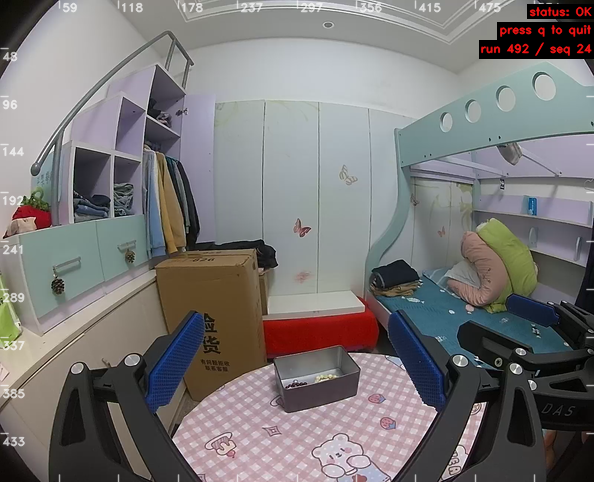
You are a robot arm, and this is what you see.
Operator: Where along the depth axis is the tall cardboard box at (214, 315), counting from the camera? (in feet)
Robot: 3.1 ft
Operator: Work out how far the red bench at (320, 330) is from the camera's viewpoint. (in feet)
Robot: 4.6 ft
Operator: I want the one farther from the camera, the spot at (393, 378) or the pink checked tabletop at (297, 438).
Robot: The spot at (393, 378)
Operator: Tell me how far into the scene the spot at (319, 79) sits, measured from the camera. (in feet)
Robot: 4.8 ft
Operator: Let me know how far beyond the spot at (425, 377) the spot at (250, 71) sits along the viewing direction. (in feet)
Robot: 4.4 ft
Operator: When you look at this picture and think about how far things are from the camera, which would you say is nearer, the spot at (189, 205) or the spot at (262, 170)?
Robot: The spot at (189, 205)
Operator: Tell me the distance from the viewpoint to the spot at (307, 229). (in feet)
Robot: 5.5 ft
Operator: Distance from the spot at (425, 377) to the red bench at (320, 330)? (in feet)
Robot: 4.7 ft
